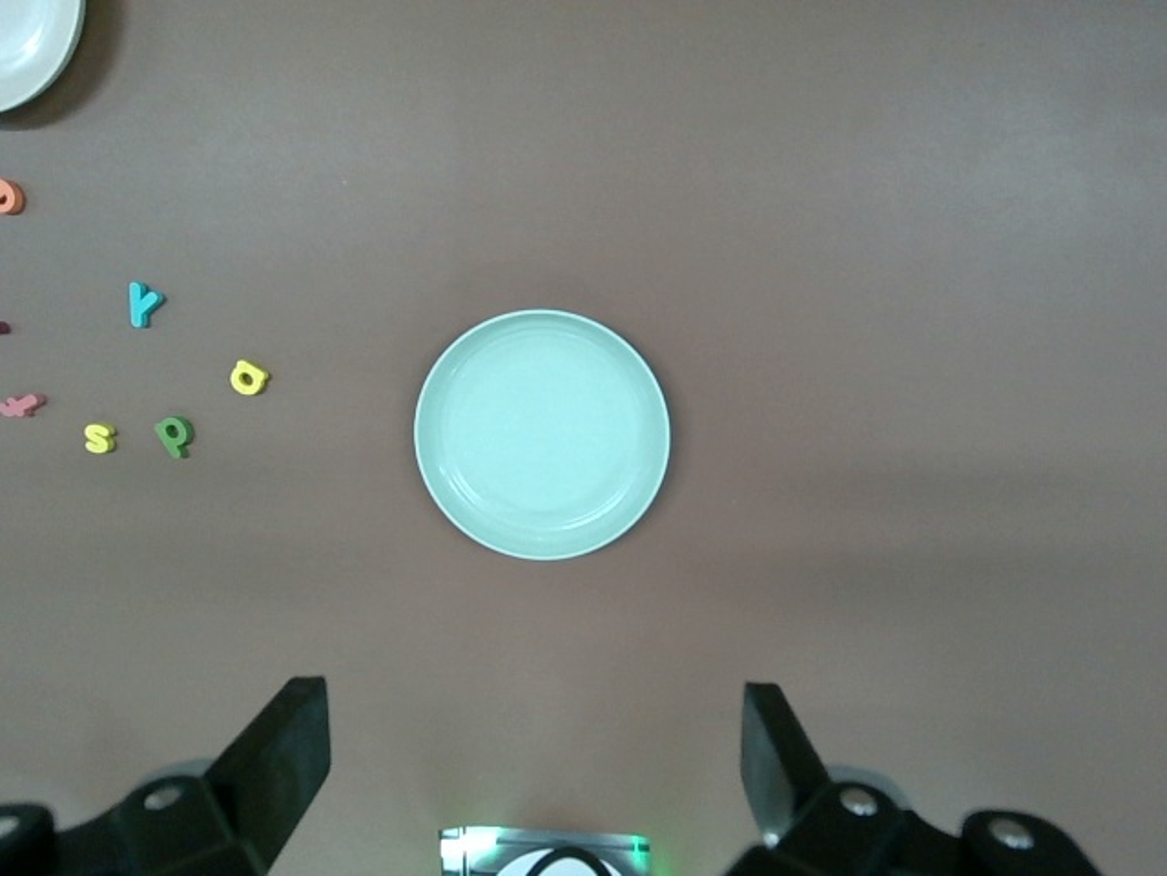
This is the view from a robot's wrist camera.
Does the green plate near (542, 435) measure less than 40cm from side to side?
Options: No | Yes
Yes
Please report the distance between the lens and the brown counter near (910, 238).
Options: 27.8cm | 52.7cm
52.7cm
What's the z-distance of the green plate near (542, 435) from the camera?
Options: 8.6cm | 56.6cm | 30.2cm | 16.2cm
56.6cm
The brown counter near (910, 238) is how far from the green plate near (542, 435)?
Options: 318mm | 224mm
318mm
